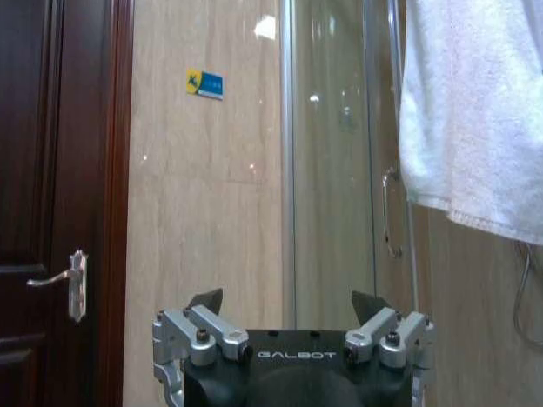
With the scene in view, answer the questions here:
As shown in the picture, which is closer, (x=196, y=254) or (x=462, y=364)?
(x=196, y=254)

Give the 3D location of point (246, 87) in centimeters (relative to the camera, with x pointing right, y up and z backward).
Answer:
(-8.7, 30.9, -100.2)

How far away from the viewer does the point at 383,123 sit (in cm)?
70.1

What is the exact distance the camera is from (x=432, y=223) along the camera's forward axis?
4.602 ft

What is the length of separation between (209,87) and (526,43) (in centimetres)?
79.1

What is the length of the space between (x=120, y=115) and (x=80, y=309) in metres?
0.424

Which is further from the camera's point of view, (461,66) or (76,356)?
(76,356)

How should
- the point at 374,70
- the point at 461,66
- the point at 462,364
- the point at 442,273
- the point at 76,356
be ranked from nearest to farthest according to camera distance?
1. the point at 461,66
2. the point at 374,70
3. the point at 76,356
4. the point at 462,364
5. the point at 442,273

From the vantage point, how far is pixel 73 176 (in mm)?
822

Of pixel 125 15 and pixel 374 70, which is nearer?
pixel 374 70

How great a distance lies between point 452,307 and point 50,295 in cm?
154.5

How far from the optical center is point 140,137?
827 millimetres

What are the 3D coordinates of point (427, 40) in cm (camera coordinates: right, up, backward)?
(31.8, 25.0, -57.2)

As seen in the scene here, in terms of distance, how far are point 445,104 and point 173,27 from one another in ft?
2.594

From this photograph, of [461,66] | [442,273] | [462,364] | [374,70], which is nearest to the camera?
[461,66]

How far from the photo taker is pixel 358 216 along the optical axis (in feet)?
2.436

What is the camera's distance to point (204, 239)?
888 millimetres

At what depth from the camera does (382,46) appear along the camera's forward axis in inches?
28.42

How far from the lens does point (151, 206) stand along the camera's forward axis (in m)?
0.826

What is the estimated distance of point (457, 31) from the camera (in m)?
0.530

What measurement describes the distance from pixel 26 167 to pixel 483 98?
107.5 cm

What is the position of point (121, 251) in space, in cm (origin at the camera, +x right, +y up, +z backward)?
(-40.5, -9.7, -76.5)

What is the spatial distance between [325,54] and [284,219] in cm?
44.0
